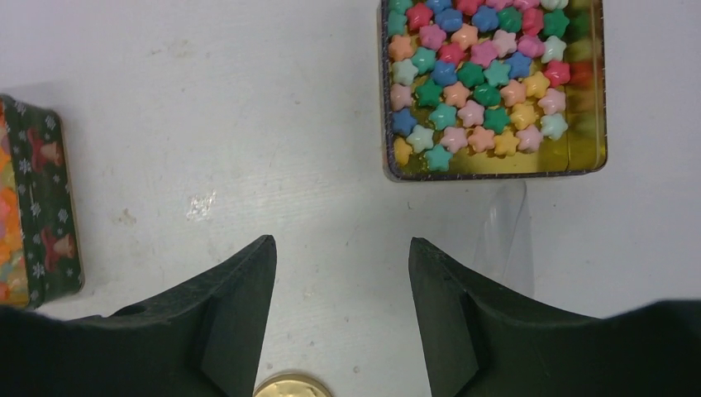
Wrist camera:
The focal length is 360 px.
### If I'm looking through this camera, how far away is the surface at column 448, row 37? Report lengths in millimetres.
Around 324 millimetres.

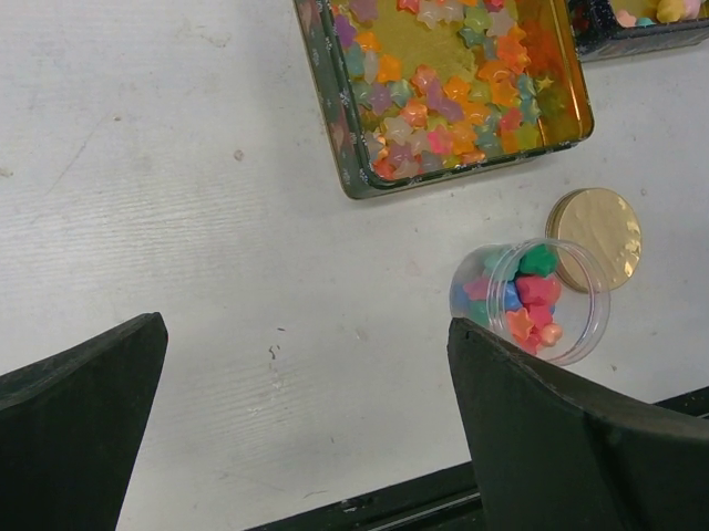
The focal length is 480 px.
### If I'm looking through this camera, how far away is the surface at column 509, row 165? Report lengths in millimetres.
Around 372 millimetres.

